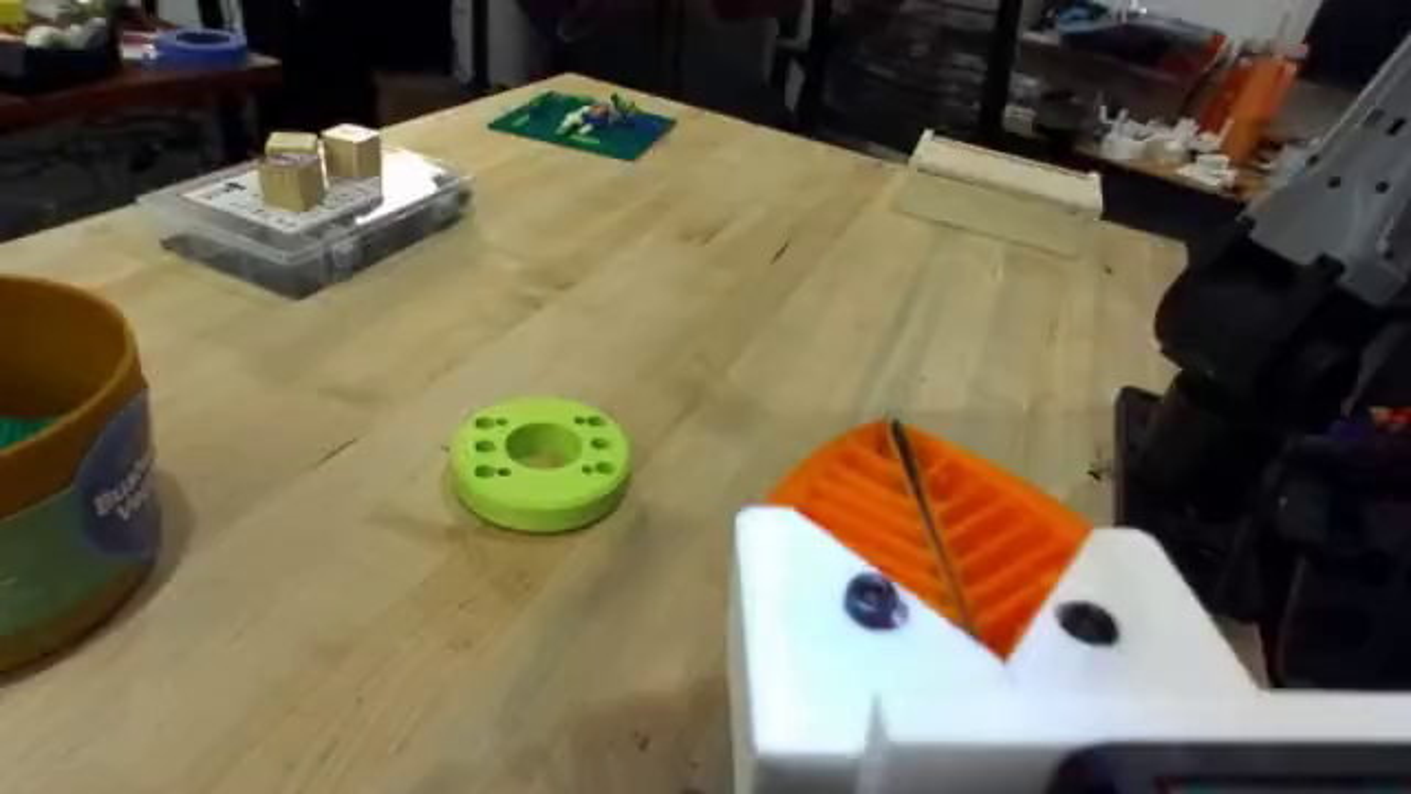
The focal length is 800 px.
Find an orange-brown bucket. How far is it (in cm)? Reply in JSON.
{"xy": [80, 517], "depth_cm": 28.0}
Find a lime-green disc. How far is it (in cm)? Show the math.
Position in the image: (541, 455)
Edges: (450, 465), (629, 465)
Apparent size = 629 - 450 = 179 px
Actual size ≈ 8.6 cm
Distance from the camera = focal length × actual size / apparent size = 800 × 8.6 / 179 = 38.4 cm
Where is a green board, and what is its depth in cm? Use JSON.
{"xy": [620, 142], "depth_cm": 86.1}
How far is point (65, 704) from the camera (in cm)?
28.3
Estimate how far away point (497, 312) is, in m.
0.54
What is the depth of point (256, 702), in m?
0.29
